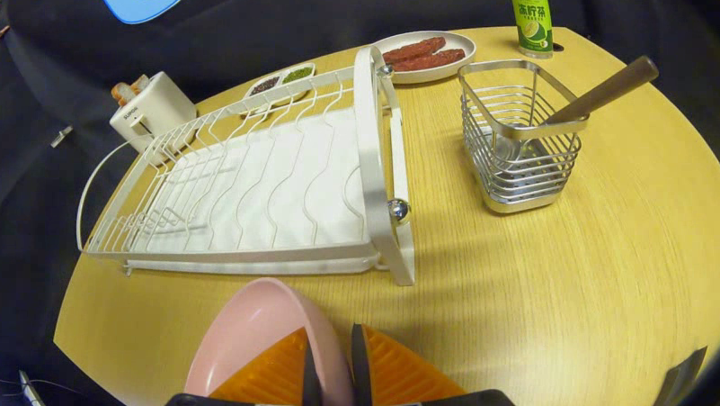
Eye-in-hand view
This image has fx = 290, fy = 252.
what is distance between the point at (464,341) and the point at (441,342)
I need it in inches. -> 0.6
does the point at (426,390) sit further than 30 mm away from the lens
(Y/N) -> Y
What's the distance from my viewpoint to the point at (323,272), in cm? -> 24.1
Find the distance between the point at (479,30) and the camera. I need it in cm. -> 50.5
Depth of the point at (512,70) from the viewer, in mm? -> 383
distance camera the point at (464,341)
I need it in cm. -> 17.6
